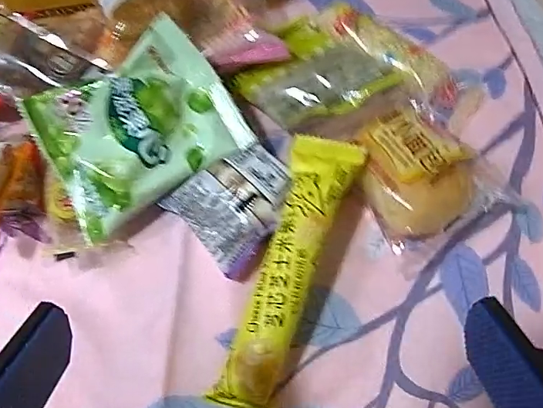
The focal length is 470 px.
* **long yellow bar position in the image:** (x=291, y=266)
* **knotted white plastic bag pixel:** knotted white plastic bag not visible
* **small cake visible:** yes
